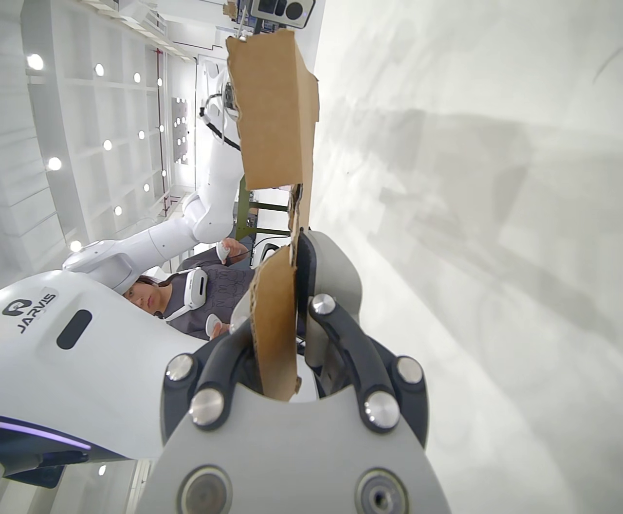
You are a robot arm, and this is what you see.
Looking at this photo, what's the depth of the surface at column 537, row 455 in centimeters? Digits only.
10.9
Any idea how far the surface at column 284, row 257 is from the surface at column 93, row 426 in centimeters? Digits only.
42.0
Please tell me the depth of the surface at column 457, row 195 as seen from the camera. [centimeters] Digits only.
17.9
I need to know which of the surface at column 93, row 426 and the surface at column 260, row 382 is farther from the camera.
surface at column 93, row 426
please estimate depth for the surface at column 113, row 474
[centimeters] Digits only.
301.6
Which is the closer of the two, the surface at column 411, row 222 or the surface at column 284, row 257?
surface at column 284, row 257
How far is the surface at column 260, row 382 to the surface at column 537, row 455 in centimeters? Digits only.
16.4
